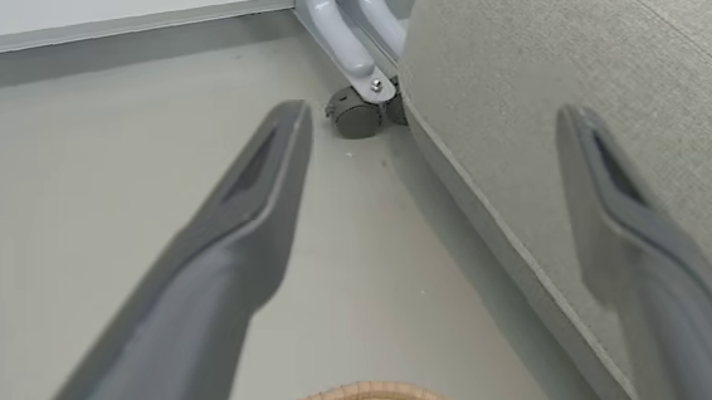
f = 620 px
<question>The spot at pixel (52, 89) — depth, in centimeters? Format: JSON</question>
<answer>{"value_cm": 69.8}</answer>
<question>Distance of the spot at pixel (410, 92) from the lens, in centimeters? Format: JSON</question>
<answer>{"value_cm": 58.4}</answer>
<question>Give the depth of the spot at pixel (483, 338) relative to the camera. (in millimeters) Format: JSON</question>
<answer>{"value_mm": 578}</answer>
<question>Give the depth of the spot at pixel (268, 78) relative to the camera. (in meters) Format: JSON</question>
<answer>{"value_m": 0.758}</answer>
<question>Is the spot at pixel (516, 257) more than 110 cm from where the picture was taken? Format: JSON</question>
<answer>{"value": false}</answer>
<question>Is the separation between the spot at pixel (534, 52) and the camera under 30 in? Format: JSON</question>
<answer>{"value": true}</answer>
